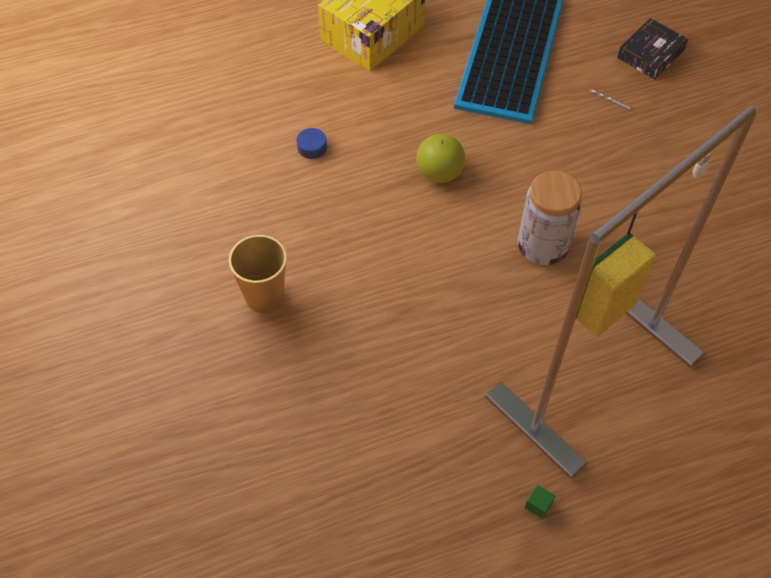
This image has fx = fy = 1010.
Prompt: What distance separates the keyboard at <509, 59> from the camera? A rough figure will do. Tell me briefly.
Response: Close to 169 cm.

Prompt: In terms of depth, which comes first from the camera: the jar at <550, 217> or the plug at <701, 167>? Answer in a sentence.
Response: The closer one is the plug.

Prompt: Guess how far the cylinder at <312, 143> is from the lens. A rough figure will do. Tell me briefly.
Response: Depth: 159 cm.

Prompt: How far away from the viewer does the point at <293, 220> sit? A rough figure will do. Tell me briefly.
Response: 154 cm.

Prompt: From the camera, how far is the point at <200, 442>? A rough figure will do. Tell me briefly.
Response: 134 cm from the camera.

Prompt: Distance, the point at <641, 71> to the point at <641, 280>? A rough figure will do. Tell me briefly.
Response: Roughly 76 cm in a straight line.

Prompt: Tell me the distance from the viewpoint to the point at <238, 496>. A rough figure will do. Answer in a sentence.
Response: The camera is 130 cm from the point at <238, 496>.

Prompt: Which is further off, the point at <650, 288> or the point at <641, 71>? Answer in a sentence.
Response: My answer is the point at <641, 71>.

